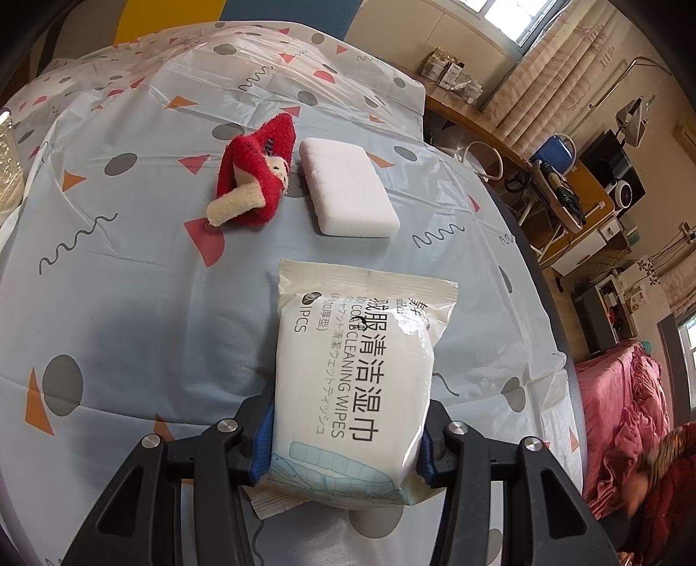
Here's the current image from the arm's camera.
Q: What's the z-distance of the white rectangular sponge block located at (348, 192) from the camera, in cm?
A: 17.4 cm
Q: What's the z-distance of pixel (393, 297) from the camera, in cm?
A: 12.0 cm
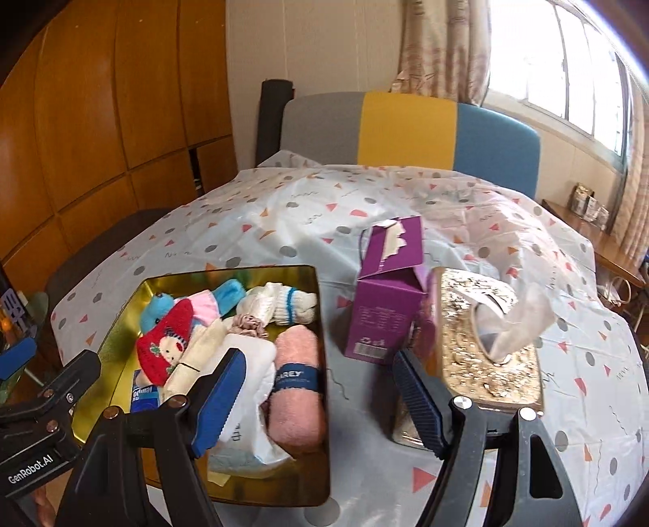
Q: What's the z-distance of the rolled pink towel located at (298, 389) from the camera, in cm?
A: 20.2 cm
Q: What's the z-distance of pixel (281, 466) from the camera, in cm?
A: 15.8 cm
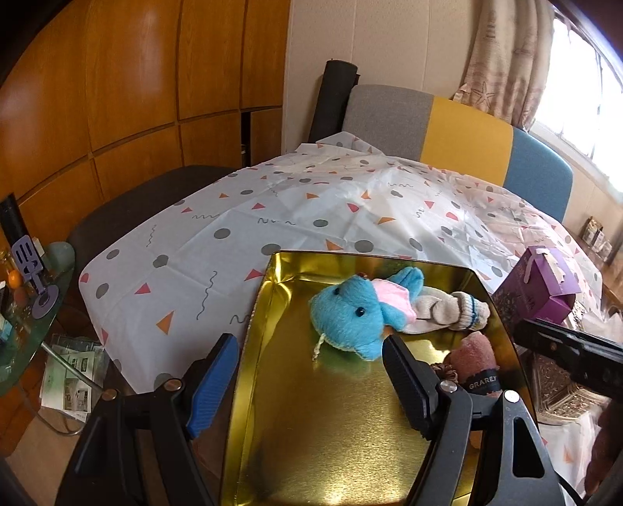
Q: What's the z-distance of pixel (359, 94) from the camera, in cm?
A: 84.5 cm
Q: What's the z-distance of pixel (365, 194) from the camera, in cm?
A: 51.2 cm
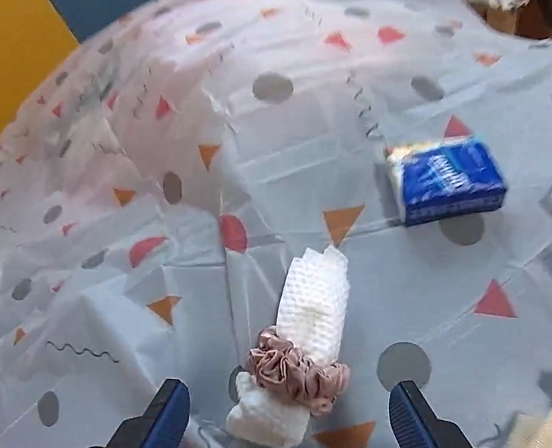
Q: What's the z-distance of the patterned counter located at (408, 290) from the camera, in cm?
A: 19.9 cm
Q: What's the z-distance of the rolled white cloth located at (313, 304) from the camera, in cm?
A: 17.8 cm
